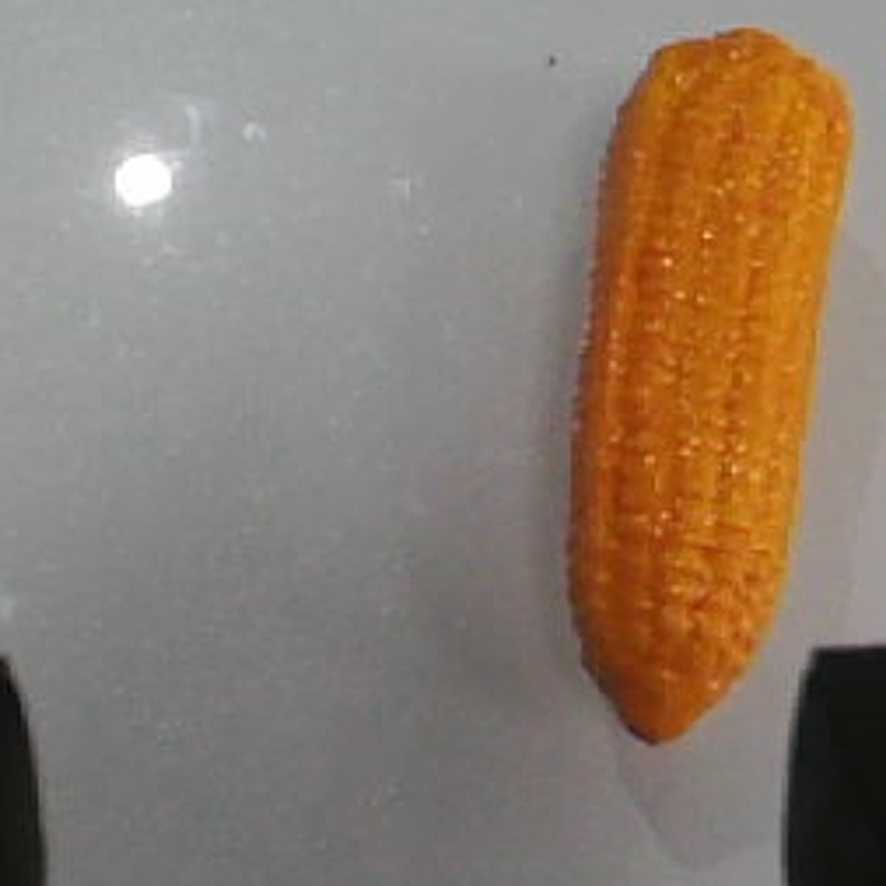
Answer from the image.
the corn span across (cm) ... 4.2
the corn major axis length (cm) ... 13.4
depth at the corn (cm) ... 30.3
